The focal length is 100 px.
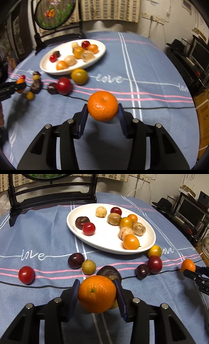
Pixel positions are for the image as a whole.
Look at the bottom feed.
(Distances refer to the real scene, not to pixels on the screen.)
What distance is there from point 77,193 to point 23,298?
0.397 meters

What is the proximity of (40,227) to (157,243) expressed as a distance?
0.351 meters

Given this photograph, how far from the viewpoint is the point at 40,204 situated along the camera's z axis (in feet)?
0.947

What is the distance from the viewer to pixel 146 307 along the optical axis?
68 mm

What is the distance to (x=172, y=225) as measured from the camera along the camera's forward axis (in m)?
0.429

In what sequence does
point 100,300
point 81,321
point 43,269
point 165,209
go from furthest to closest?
point 165,209 → point 43,269 → point 81,321 → point 100,300

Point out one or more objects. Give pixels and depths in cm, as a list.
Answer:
- white oval plate (106, 246): 17.9 cm
- yellow fruit (154, 251): 21.9 cm
- red plum (154, 264): 18.8 cm
- green-brown fruit (88, 266): 16.4 cm
- dark fruit (109, 273): 16.2 cm
- red tomato (26, 274): 12.4 cm

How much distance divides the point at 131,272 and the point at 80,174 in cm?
97.8

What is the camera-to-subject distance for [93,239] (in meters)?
0.232

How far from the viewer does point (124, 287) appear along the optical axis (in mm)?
174

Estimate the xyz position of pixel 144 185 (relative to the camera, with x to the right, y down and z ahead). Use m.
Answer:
(0.534, -0.905, 0.921)

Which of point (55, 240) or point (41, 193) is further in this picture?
point (41, 193)

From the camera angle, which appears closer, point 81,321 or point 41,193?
point 81,321

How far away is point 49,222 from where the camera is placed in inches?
9.44

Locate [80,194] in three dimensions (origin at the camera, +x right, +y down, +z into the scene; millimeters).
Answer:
(-95, -264, 336)

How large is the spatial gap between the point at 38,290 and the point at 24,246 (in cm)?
12.3

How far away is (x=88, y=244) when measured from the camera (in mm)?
197

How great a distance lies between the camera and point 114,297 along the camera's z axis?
4.05 inches
